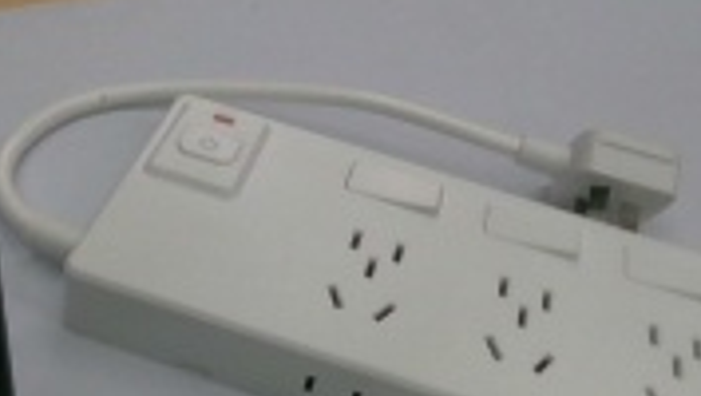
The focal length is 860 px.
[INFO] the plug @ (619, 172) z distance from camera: 289 mm
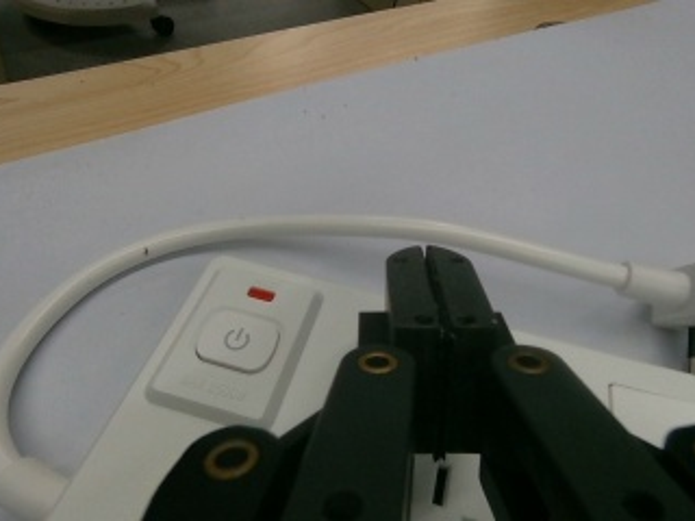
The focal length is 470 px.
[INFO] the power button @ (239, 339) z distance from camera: 111 mm
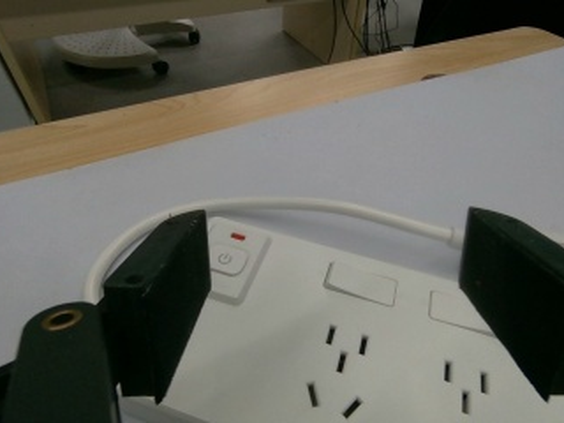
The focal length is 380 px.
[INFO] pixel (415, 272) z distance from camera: 166 mm
